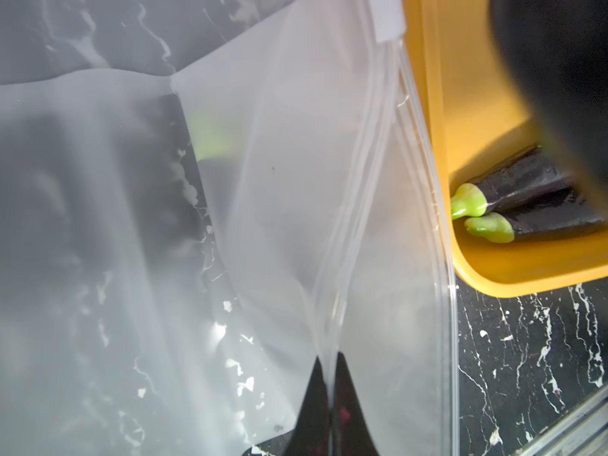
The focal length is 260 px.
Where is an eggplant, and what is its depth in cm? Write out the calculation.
Position in the image: (528, 176)
Opposite edges: (498, 165), (515, 206)
Apparent size = sqrt((515 - 498)^2 + (206 - 165)^2) = 44 px
Real size ≈ 3.2 cm
Distance = focal length * real size / apparent size = 260 * 3.2 / 44 = 18.9 cm
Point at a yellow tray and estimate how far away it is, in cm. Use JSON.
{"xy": [482, 127], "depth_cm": 21.4}
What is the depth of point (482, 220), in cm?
19.5
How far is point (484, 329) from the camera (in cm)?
23.8
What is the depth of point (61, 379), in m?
0.157
